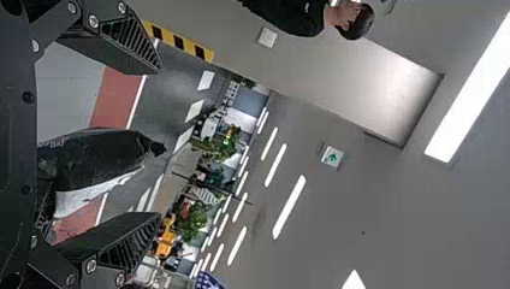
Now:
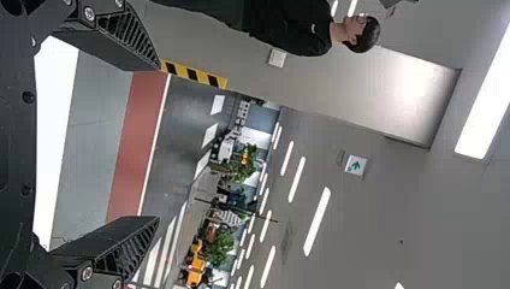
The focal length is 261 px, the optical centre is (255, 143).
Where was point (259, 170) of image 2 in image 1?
[240, 152]
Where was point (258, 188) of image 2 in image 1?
[237, 170]
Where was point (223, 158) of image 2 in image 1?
[205, 136]
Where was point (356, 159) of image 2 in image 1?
[333, 151]
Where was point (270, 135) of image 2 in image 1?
[255, 119]
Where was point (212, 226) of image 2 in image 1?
[187, 202]
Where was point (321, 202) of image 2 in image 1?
[295, 190]
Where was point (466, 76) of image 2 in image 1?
[446, 81]
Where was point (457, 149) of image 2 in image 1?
[427, 151]
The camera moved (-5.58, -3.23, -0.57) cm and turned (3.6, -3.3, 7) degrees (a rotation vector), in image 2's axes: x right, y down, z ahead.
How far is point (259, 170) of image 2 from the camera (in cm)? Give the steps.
In image 1: (240, 152)
Lens distortion: small
Corrected for the turn = (240, 152) rotated by (-3.6, 3.3, -7) degrees = (257, 169)
Shift in x = 257 - 259 = -2 px, too small to triangulate
Estimated depth ~ 1037.1 cm
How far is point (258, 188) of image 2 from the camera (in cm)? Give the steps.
In image 1: (237, 170)
Lens distortion: small
Corrected for the turn = (237, 170) rotated by (-3.6, 3.3, -7) degrees = (256, 188)
Shift in x = 256 - 258 = -2 px, too small to triangulate
Estimated depth ~ 1033.9 cm
